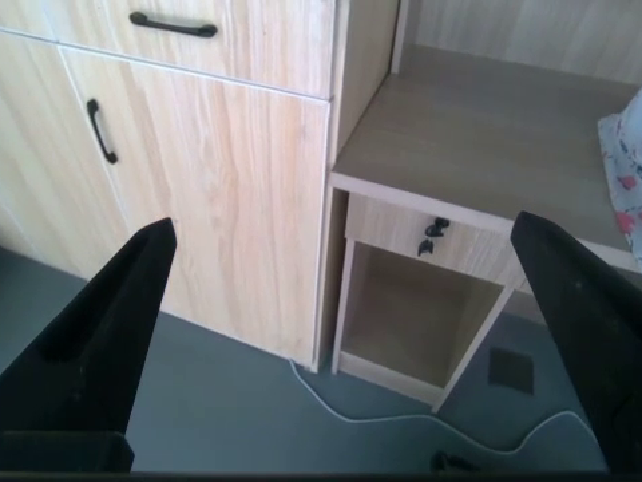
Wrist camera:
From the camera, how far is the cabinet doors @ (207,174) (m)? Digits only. 0.717
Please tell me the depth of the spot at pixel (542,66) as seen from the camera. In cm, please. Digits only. 83.5
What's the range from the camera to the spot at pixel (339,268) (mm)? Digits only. 872
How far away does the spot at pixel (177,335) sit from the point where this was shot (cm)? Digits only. 117.5
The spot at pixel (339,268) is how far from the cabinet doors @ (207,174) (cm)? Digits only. 31.5
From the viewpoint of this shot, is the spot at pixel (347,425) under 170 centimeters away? Yes.
